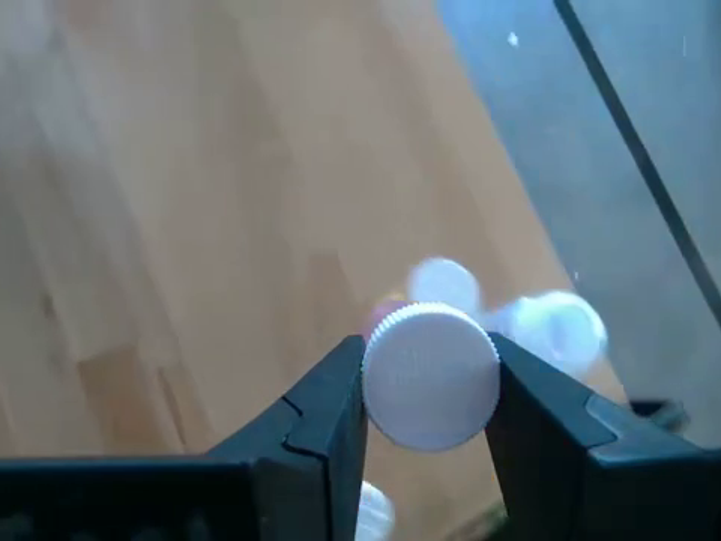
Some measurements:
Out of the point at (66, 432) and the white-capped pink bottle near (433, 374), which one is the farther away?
It's the point at (66, 432).
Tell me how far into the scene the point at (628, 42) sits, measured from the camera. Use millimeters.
I'd say 1764 mm.
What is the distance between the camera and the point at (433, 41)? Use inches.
It's about 11.1 in away.
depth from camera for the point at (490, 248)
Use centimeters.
Its depth is about 25.4 cm.
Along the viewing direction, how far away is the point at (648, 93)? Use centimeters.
173.0 cm, roughly.
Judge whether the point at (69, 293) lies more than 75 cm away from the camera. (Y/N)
N
